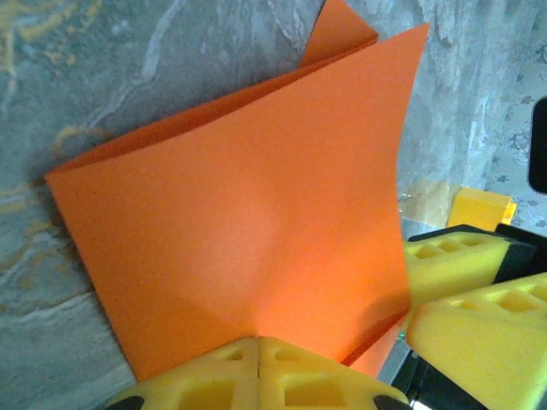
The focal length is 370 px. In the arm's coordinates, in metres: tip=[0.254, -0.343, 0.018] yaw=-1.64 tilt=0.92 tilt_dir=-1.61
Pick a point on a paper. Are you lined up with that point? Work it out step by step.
Paper: pixel (256, 210)
Where the gripper would land, going straight down: (242, 350)
Gap right in the picture ≈ -0.002 m
Gap up in the picture ≈ 0.042 m
Picture right, in the arm's axes = (cos(yaw), sin(yaw)) = (cos(-1.64), sin(-1.64)) = (-0.069, -0.998)
Picture up, in the arm's axes = (-sin(yaw), cos(yaw)) = (0.998, -0.069)
Move = gap right × picture right + gap up × picture up = -0.002 × (-0.069, -0.998) + 0.042 × (0.998, -0.069) = (0.042, -0.001) m
Target = tip + move = (0.254, -0.343) + (0.042, -0.001) = (0.296, -0.344) m
Distance to move = √(0.042² + (-0.001)²) = 0.042 m
Lined up (within 0.02 m)? 0.042 ≥ 0.02, so no
